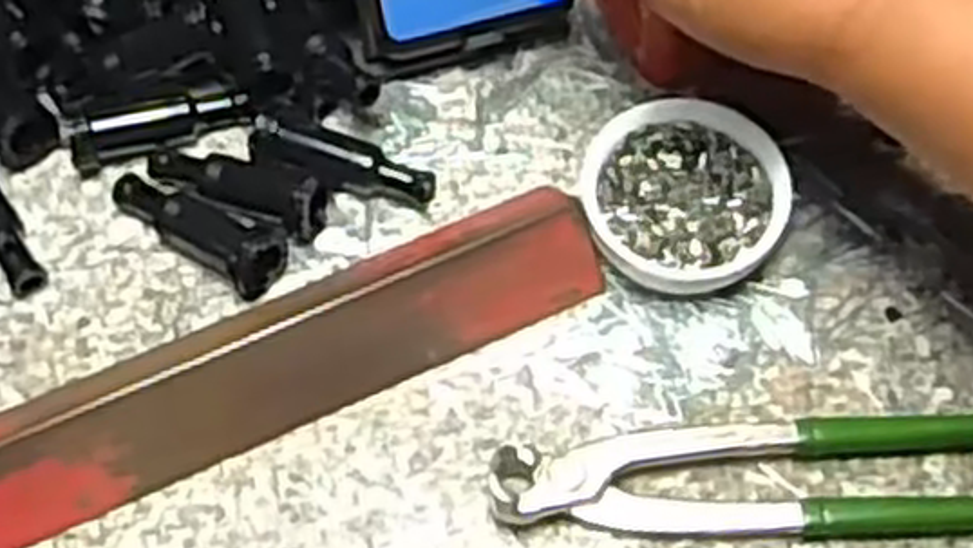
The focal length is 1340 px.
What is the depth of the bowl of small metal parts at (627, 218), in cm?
48.1
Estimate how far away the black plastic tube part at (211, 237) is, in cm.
47.4
